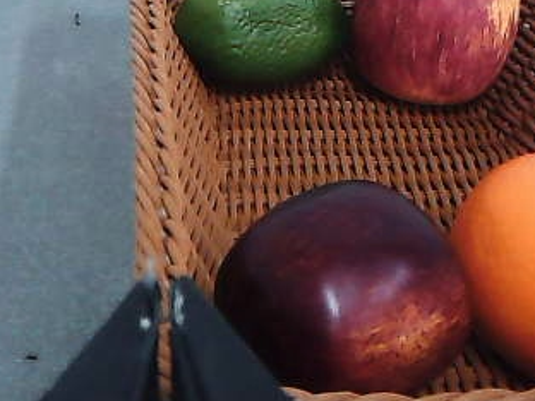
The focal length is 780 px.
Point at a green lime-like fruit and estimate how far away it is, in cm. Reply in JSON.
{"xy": [254, 23], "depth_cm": 35.0}
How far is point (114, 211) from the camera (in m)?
0.323
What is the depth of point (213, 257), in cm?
25.7
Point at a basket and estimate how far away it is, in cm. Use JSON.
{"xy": [220, 155], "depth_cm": 33.4}
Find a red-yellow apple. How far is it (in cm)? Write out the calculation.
Location: (436, 12)
Opposite edges: (353, 18), (515, 34)
Size in the image = sqrt((515 - 353)**2 + (34 - 18)**2) = 163 px
Real size ~ 6.9 cm
Depth = focal length * real size / size in the image = 780 * 6.9 / 163 = 33.0 cm
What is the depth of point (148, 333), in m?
0.106
